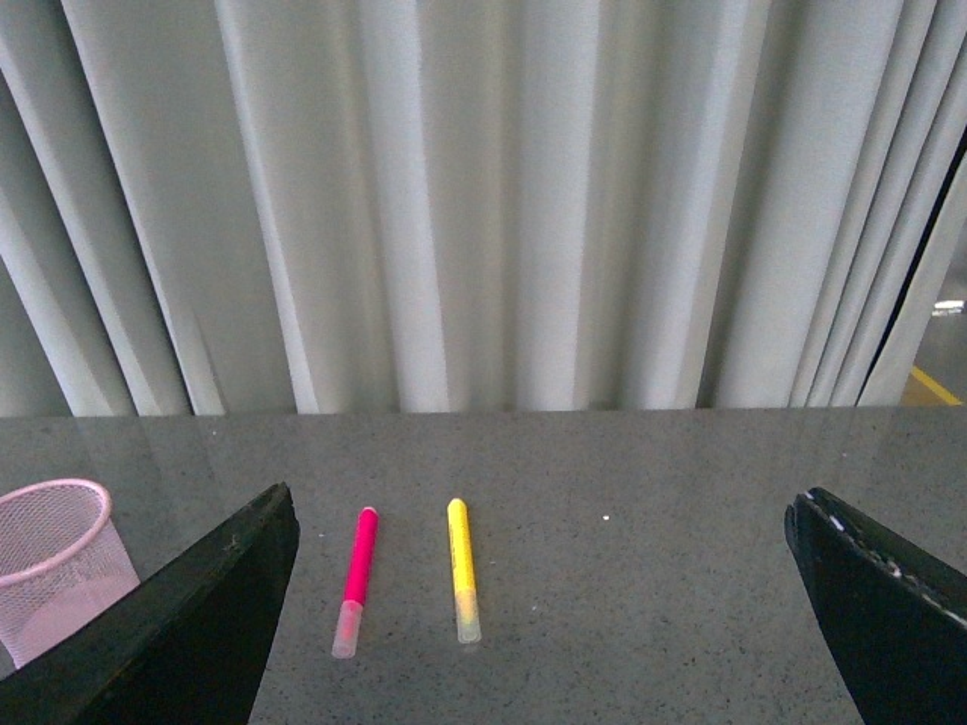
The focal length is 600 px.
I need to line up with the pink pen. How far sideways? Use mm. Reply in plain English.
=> The side offset from the fingertips to the pink pen works out to 102 millimeters to the left.
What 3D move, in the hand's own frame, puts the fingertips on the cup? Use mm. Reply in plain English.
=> Measured from the fingertips in the gripper frame, the cup lies 255 millimeters to the left, 205 millimeters down and 169 millimeters forward.
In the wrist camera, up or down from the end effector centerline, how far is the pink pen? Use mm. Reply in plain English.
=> To bring the jaws onto the pink pen vertically in the wrist view, the gripper should travel 285 millimeters down.
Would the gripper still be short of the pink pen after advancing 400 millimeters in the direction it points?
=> No
